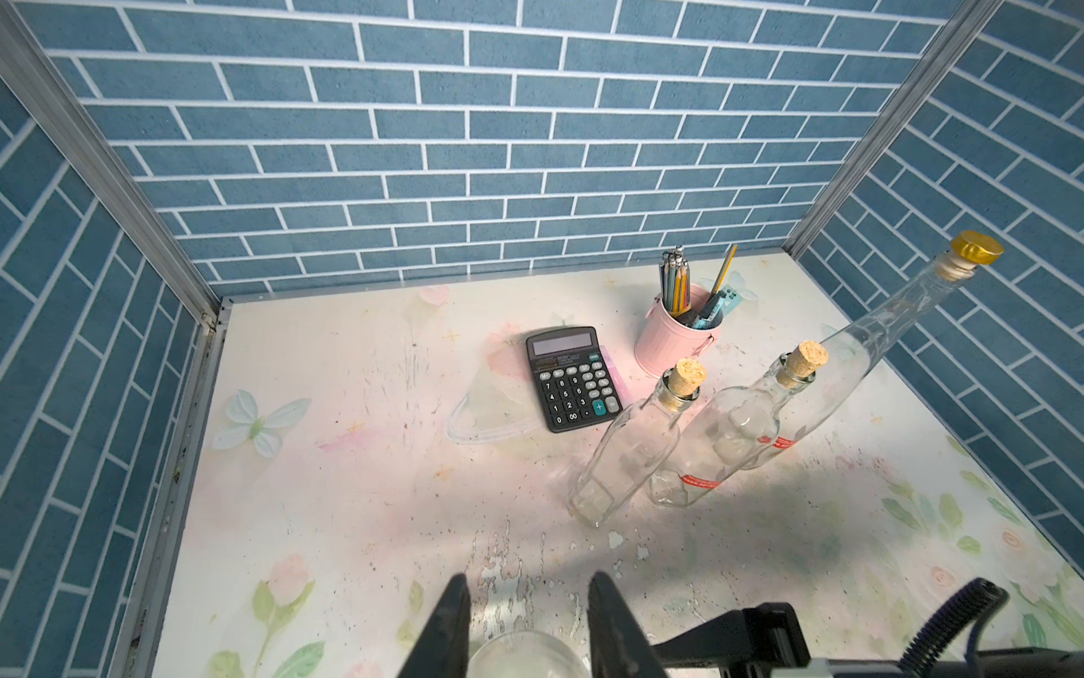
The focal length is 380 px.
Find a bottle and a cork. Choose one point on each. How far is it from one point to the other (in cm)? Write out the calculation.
Bottle: pixel (641, 436), depth ≈ 32.4 cm
Cork: pixel (807, 356), depth ≈ 29.5 cm
Offset across the image ≈ 13.7 cm
Depth offset = 32.4 − 29.5 = 2.9 cm
Straight-line distance = √(offset across the image² + depth offset²) = √(13.7² + 2.9²) = 14.0 cm
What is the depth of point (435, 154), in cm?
54.2
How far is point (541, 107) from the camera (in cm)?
52.7
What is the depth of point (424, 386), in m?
0.562
